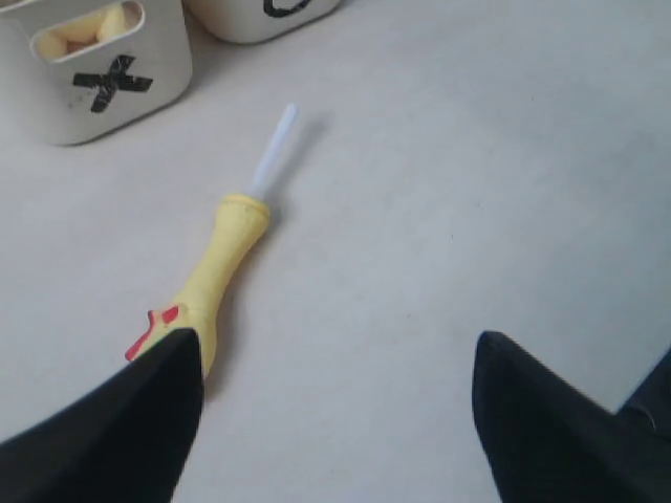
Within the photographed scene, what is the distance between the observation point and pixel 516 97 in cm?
49.4

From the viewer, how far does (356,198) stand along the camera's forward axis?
430 millimetres

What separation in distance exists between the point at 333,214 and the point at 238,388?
0.15m

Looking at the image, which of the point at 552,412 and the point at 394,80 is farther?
the point at 394,80

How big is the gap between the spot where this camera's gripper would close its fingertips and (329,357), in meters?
0.25

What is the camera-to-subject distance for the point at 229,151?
45.2 cm

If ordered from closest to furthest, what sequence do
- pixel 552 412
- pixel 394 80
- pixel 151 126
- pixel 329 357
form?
pixel 552 412 < pixel 329 357 < pixel 151 126 < pixel 394 80

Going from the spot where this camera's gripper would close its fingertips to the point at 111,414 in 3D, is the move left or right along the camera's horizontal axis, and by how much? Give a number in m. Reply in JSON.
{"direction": "left", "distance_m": 0.036}

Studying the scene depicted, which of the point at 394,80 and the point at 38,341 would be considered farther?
the point at 394,80

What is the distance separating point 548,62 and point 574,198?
166mm

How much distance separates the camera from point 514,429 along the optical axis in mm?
97

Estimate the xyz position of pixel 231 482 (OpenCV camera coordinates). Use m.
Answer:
(-0.064, 0.157, 0.321)

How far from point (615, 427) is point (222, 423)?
29.9 cm

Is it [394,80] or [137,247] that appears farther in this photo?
[394,80]

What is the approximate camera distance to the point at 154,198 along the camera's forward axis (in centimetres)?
42.4

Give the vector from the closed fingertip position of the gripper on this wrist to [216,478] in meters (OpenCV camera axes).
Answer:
(-0.075, 0.123, 0.202)

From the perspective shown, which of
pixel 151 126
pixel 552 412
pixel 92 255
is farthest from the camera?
pixel 151 126

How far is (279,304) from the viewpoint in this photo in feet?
1.25

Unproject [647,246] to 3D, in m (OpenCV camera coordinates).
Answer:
(0.248, 0.015, 0.413)

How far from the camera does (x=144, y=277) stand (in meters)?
0.39

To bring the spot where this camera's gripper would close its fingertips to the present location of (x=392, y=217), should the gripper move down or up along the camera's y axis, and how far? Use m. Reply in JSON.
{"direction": "up", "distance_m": 0.041}

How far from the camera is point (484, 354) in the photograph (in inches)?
4.38

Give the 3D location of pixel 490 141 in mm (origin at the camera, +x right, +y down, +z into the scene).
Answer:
(140, -77, 465)

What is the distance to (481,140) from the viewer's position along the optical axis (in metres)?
0.47

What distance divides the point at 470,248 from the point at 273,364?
17.6 cm

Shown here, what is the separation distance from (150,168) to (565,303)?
0.35 m

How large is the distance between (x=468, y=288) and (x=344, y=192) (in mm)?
127
